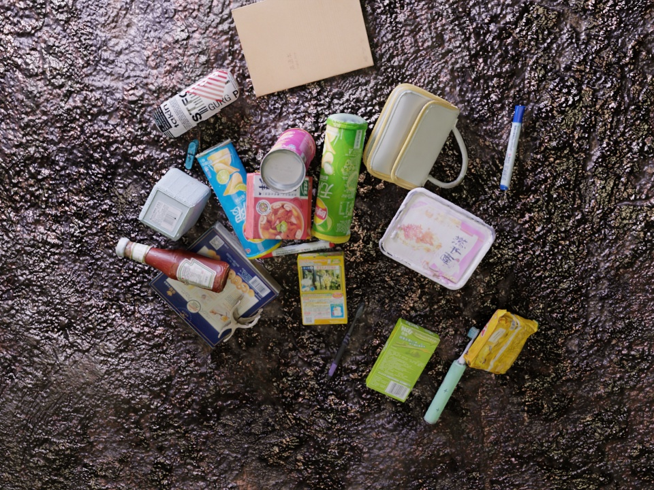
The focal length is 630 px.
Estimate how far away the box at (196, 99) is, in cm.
108.5
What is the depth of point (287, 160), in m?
0.987
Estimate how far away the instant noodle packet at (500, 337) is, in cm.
117.3
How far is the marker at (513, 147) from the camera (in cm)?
108.0
